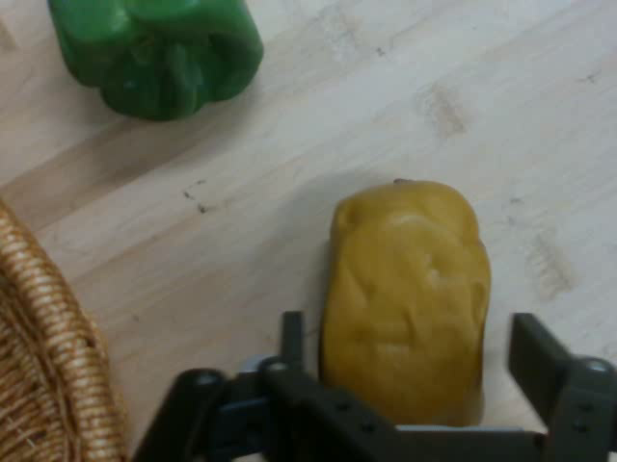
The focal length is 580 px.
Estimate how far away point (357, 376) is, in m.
0.174
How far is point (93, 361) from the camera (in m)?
0.173
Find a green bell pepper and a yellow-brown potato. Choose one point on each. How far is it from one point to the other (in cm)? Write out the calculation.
Green bell pepper: pixel (154, 54), depth ≈ 18.7 cm
Yellow-brown potato: pixel (407, 299), depth ≈ 17.4 cm
Gap across the image ≈ 11.0 cm
Depth gap = 18.7 - 17.4 = 1.3 cm
Straight-line distance = √(gap across the image² + depth gap²) = √(11.0² + 1.3²) = 11.1 cm
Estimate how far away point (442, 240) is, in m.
0.179
